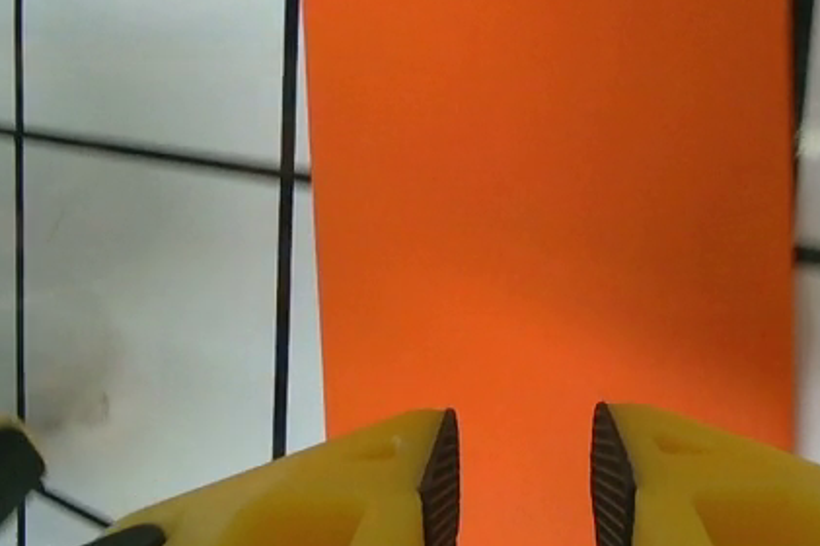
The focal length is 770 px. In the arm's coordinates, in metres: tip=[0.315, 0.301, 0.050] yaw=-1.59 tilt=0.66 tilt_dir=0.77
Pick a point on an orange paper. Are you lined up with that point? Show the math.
Orange paper: pixel (552, 94)
Where the gripper would land if lowered vertically: (639, 365)
Gap right in the picture ≈ -0.015 m
Gap up in the picture ≈ 0.046 m
Picture right, in the arm's axes = (cos(yaw), sin(yaw)) = (cos(-1.59), sin(-1.59)) = (-0.019, -1.000)
Picture up, in the arm's axes = (-sin(yaw), cos(yaw)) = (1.000, -0.019)
Move = gap right × picture right + gap up × picture up = -0.015 × (-0.019, -1.000) + 0.046 × (1.000, -0.019) = (0.046, 0.014) m
New position = tip + move = (0.315, 0.301) + (0.046, 0.014) = (0.361, 0.315) m
Length of the move = √(0.046² + 0.014²) = 0.048 m
Lined up (within 0.02 m)? 0.048 ≥ 0.02, so no
